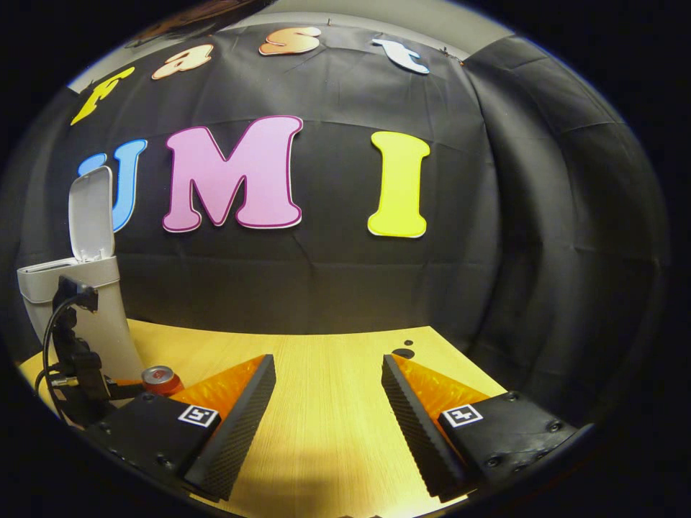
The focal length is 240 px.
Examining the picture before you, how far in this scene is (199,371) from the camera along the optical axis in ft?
1.139

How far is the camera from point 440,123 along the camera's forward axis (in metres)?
0.518

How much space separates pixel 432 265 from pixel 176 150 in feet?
2.418

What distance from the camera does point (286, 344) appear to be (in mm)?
520

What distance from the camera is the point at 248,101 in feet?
1.317

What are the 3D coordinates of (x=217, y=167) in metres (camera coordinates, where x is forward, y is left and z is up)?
(0.415, 0.277, 0.237)

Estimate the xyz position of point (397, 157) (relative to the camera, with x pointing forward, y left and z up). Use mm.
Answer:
(495, -132, 278)

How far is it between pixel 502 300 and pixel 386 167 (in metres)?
0.566

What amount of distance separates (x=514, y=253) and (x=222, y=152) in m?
0.846

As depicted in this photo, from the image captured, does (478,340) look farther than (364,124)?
Yes

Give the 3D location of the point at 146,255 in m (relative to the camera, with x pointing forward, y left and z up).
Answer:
(0.434, 0.518, 0.015)

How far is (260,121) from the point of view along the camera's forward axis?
1.355 ft

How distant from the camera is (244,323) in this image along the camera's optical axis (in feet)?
1.778

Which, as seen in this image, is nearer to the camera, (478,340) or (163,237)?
(163,237)

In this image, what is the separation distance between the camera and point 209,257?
0.471 metres

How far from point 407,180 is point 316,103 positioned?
1.019 ft

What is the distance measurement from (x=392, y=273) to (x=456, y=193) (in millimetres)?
311

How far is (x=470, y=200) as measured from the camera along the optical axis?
57.0 cm

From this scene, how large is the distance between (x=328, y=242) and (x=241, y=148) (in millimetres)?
318

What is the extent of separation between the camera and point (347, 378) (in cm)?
39.7

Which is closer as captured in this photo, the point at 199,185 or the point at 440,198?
the point at 199,185
